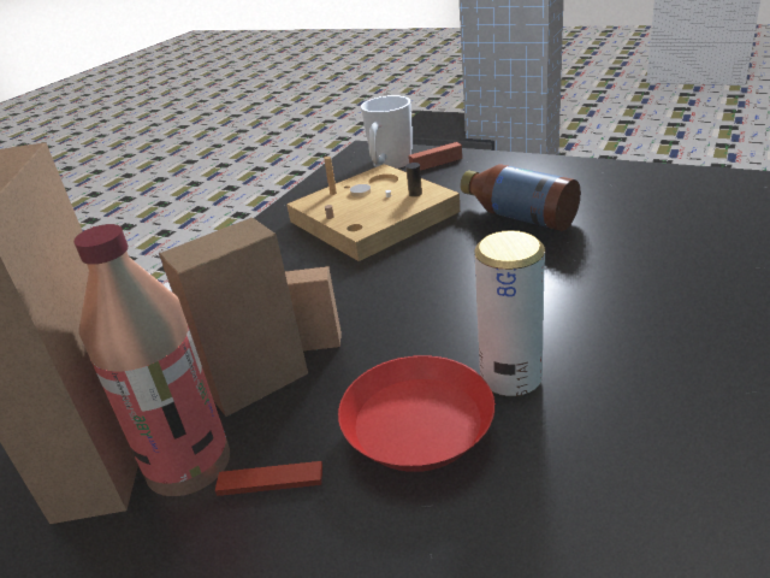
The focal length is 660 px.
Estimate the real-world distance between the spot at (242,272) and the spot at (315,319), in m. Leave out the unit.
0.114

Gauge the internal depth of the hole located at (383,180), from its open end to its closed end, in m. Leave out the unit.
0.007

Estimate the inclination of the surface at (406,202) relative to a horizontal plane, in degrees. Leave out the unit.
1

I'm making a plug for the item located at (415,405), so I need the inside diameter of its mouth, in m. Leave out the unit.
0.123

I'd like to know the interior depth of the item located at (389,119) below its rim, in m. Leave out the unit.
0.085

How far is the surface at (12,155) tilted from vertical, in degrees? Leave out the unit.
90

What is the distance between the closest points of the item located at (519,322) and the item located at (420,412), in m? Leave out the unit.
0.006

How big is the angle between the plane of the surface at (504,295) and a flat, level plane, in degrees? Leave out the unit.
90

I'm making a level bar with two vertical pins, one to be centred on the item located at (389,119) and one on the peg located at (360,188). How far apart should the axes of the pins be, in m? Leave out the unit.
0.164

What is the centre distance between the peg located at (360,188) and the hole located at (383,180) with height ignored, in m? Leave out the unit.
0.044

